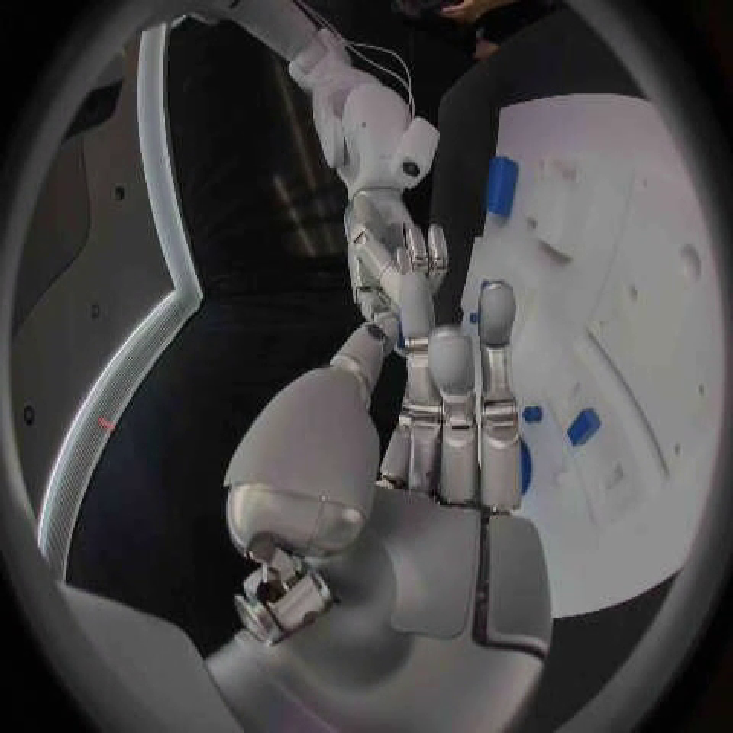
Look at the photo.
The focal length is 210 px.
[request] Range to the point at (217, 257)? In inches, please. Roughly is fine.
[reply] Depth: 50 in.
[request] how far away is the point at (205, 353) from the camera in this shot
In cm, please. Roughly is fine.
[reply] 110 cm, roughly.
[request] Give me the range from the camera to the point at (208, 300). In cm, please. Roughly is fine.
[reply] That's 145 cm.
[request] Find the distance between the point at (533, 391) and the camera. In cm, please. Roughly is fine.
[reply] Roughly 18 cm from the viewpoint.
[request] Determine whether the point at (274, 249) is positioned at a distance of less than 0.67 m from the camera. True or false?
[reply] false
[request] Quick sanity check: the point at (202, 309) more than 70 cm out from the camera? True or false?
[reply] true
